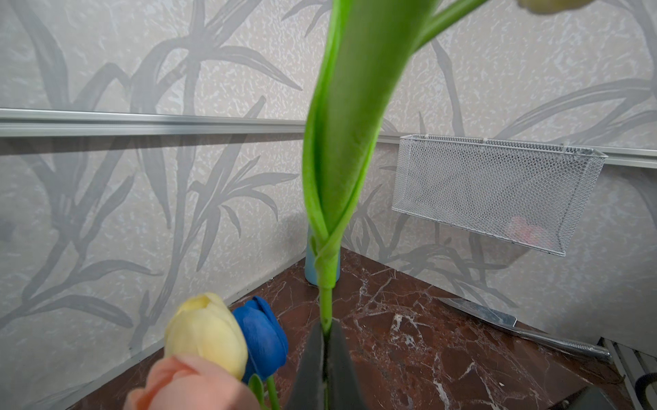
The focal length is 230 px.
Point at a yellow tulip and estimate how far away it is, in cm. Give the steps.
Pixel: (204, 332)
Opposite edges: (171, 319), (245, 342)
Size in pixels = √((245 − 171)² + (342 − 319)²) = 77 px
Actual size ≈ 3.4 cm
Distance = focal length × actual size ÷ size in pixels = 230 × 3.4 ÷ 77 = 10.2 cm
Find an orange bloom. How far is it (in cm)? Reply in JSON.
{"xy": [188, 382], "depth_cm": 7.8}
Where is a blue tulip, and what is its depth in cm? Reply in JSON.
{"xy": [263, 332], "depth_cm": 13.8}
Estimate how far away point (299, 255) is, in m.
0.773
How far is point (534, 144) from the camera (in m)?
0.474
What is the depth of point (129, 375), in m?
0.390
